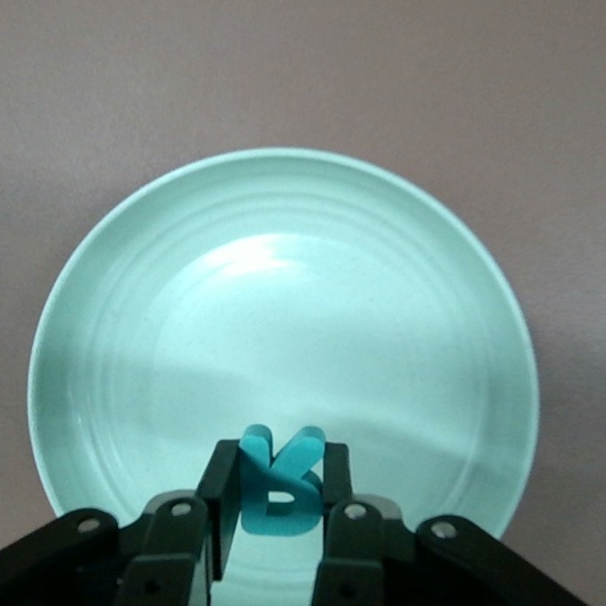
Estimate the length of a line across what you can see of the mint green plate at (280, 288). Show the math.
Real size ≈ 19.1 cm
Edge pixels: (38, 330), (531, 346)
Size in the image = √((531 - 38)² + (346 - 330)²) = 493 px
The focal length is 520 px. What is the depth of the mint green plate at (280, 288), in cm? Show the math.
Distance = focal length · real size / size in the image = 520 · 19.1 / 493 = 20.1 cm
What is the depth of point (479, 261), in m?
0.196
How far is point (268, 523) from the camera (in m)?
0.149
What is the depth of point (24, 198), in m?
0.226
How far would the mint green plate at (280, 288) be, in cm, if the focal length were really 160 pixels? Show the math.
Distance = focal length · real size / size in the image = 160 · 19.1 / 493 = 6.2 cm
